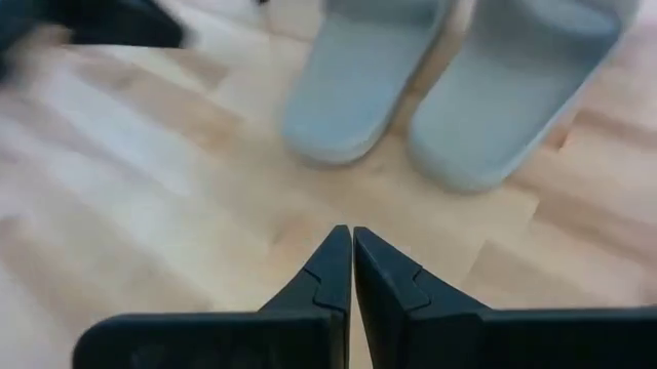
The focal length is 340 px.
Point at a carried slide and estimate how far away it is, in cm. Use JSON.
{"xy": [539, 44], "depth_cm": 24.7}
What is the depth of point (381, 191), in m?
0.24
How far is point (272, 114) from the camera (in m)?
0.29
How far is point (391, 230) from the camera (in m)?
0.23
